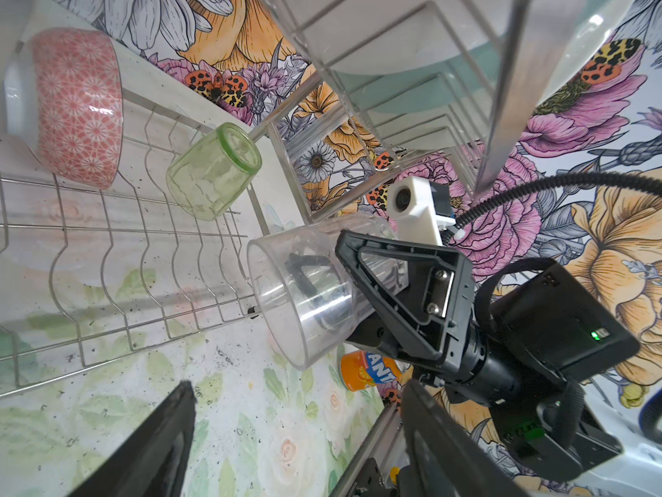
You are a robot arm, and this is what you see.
Checking: how far is the orange-labelled drink can at (370, 370) from my camera right now? Tell me briefly. -> It's about 52.8 centimetres away.
Distance from the orange-labelled drink can at (370, 370) to the surface at (452, 25)? Tell me briefly. -> About 51.0 centimetres apart.
distance camera the surface at (188, 272)
Tell me briefly. -> I'd estimate 34.8 centimetres.
